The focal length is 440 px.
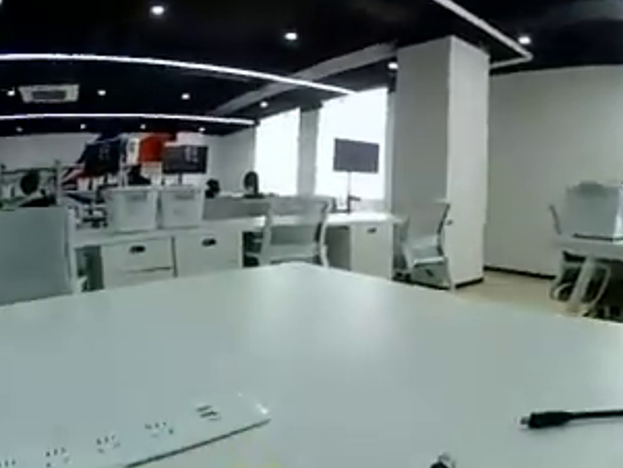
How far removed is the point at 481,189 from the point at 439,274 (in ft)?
3.819

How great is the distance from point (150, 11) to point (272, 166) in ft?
9.800

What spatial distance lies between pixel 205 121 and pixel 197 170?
1.702m

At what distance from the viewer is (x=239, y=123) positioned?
644.6 centimetres

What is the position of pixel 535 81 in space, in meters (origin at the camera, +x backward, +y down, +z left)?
(-4.527, -1.901, -2.549)

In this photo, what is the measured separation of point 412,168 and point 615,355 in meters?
4.006

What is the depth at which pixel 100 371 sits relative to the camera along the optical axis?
0.399 m

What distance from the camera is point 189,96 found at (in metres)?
6.432

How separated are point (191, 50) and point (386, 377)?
5415 millimetres

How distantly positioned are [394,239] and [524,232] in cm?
234.4

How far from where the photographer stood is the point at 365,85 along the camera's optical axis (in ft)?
19.387

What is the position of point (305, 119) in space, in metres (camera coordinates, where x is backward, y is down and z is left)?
(-6.063, -1.605, 0.142)

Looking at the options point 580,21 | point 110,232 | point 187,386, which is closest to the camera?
point 187,386

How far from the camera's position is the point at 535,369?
35.9 centimetres

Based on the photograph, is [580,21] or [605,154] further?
[605,154]

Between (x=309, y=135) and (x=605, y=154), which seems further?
(x=309, y=135)

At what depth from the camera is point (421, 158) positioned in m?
4.151

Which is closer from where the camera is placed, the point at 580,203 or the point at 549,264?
the point at 580,203

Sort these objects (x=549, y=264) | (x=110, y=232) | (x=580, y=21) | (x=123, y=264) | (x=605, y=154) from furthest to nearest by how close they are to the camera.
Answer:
(x=549, y=264)
(x=605, y=154)
(x=580, y=21)
(x=110, y=232)
(x=123, y=264)

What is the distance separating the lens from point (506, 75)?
4.853 meters

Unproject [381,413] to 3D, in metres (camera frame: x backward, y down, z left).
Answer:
(-0.308, 0.135, -0.048)

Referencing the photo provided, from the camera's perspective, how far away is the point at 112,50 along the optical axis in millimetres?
4680

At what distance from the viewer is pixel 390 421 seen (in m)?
0.294
